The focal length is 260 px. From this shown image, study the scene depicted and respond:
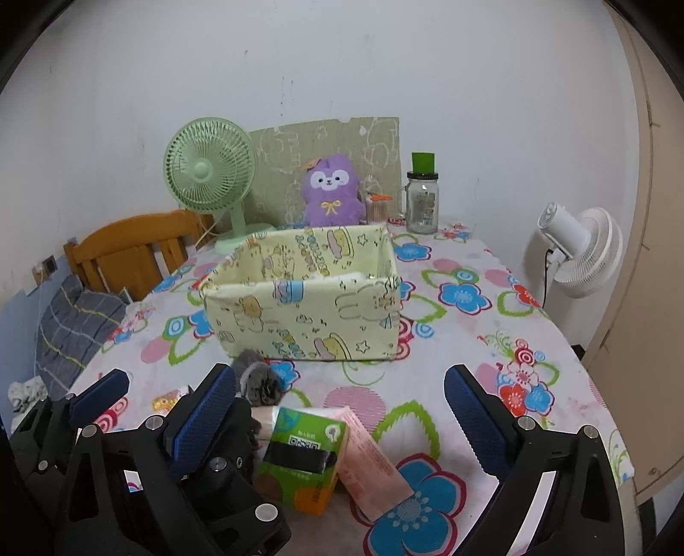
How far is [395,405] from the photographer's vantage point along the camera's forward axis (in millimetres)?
221

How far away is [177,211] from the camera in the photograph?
0.676 meters

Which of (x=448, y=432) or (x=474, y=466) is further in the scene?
(x=448, y=432)

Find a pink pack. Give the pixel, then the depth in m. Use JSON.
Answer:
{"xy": [372, 462], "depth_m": 0.163}

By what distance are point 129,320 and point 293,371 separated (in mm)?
357

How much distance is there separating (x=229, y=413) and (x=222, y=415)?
0.050 feet

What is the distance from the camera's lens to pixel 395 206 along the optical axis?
2.245 ft

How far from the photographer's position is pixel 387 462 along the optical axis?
0.163 metres

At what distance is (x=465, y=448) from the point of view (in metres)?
0.171

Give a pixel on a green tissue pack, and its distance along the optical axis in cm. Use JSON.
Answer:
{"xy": [306, 456], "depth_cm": 15.1}

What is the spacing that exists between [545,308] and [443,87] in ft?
2.921

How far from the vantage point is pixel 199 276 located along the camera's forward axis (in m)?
0.490

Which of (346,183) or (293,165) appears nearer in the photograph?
(346,183)

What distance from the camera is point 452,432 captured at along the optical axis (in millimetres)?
186

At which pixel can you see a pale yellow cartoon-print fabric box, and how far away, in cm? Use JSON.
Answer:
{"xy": [308, 317], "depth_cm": 23.8}

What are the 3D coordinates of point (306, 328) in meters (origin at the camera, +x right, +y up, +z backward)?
(-0.031, -0.033, -0.246)

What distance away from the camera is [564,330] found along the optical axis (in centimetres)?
88.9

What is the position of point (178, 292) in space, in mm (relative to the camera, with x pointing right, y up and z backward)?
(-308, 1, -436)

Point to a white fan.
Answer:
[577,248]

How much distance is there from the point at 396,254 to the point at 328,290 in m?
0.298

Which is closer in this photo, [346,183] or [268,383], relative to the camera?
[268,383]
